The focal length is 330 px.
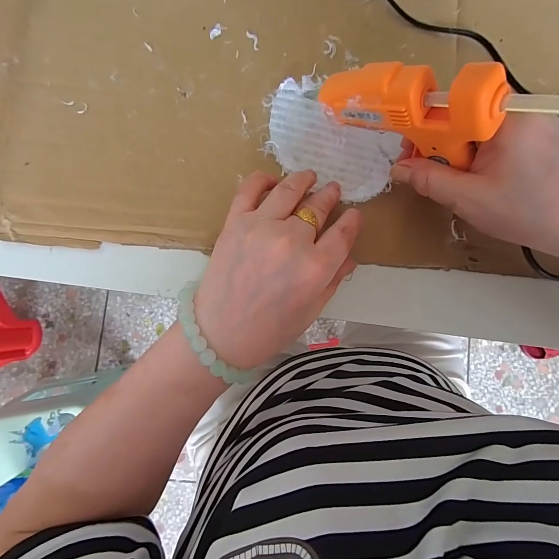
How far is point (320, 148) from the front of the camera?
0.253m

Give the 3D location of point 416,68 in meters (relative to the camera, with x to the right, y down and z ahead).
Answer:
(0.073, -0.112, 0.173)

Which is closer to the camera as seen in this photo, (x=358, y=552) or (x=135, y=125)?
(x=358, y=552)

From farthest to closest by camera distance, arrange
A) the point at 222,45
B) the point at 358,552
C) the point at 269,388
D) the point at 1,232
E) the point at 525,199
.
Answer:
the point at 269,388 → the point at 222,45 → the point at 1,232 → the point at 525,199 → the point at 358,552

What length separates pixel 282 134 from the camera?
0.817 ft

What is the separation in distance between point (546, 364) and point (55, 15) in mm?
1426

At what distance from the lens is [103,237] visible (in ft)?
0.795

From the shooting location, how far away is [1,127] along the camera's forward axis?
0.782 ft

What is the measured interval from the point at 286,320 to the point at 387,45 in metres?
0.246

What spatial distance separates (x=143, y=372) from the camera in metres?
0.212

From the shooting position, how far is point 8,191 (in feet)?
0.778

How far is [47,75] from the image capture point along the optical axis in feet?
0.799

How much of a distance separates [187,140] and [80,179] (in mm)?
83

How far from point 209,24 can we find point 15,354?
1.058 meters

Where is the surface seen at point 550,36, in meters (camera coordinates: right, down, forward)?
(0.237, -0.213, 0.286)

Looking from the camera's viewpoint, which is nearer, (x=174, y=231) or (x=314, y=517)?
(x=314, y=517)

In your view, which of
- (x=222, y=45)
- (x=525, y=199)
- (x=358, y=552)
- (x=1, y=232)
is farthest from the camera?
(x=222, y=45)

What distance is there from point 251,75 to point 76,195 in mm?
162

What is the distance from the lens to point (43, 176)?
23.7cm

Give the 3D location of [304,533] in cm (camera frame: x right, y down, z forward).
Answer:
(1.1, 11.6, 14.9)

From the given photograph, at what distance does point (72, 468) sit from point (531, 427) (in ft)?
0.933

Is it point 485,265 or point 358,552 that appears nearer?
point 358,552

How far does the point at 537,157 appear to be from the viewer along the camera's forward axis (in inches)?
6.71
